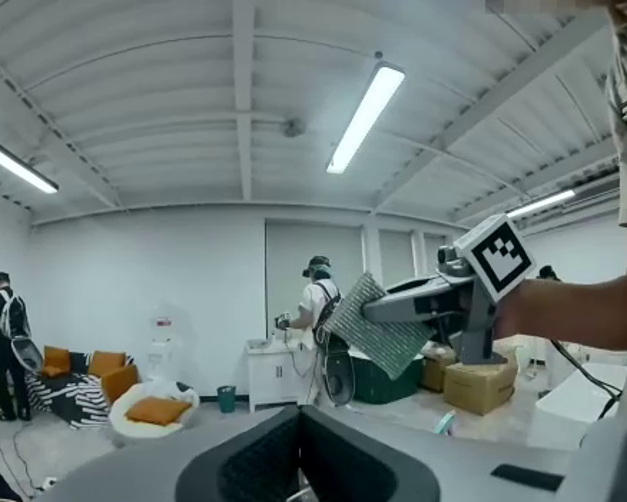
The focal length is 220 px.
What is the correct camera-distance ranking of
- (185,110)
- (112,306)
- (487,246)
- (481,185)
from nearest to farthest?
1. (487,246)
2. (185,110)
3. (112,306)
4. (481,185)

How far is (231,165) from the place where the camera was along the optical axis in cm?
249.0

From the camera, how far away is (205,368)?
2.33 m

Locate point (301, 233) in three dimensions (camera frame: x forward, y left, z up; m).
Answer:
(3.355, 0.183, 0.266)

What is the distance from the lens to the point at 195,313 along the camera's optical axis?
251.8cm

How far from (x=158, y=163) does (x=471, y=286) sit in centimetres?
300.7

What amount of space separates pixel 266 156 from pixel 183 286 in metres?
1.95

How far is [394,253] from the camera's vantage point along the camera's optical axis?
3.64 m

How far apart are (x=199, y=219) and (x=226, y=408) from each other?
100.61 inches

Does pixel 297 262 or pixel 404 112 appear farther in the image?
pixel 297 262

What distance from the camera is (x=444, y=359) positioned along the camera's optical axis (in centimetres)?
244.5

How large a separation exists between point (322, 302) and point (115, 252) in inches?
118.50

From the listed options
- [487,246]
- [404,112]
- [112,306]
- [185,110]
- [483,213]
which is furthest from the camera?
[483,213]

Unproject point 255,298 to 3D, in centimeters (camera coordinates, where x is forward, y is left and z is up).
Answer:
(281.0, 78.4, -62.7)

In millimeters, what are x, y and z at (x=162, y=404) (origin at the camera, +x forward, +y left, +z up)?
(1432, 1436, -1394)

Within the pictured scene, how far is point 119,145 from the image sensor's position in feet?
5.72

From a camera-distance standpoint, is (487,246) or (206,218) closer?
(487,246)

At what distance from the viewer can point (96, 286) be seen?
2219mm

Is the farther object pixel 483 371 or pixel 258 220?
pixel 258 220

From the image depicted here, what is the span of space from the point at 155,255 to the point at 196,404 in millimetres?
2055

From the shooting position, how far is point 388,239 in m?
3.69

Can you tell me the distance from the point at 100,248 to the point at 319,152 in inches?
129.30

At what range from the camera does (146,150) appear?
1.96m
